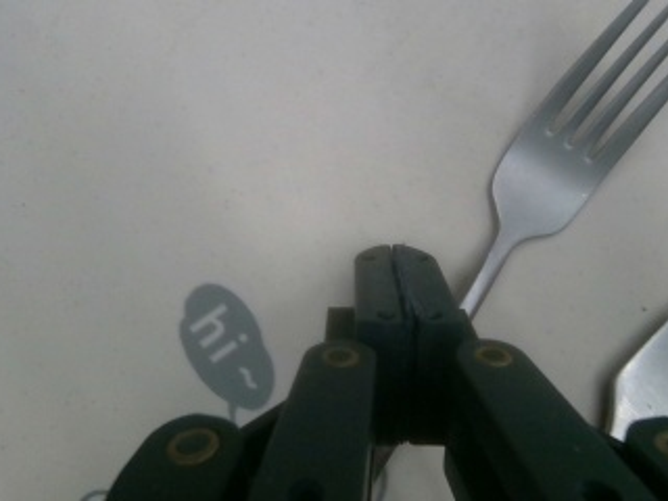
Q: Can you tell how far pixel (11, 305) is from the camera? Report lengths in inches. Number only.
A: 4.5
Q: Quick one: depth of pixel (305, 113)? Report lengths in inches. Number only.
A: 4.5
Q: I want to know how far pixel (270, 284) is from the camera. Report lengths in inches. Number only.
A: 4.5
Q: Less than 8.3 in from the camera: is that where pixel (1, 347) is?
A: Yes
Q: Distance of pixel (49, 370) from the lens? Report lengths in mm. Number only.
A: 113
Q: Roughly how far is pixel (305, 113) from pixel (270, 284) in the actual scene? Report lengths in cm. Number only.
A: 4.4
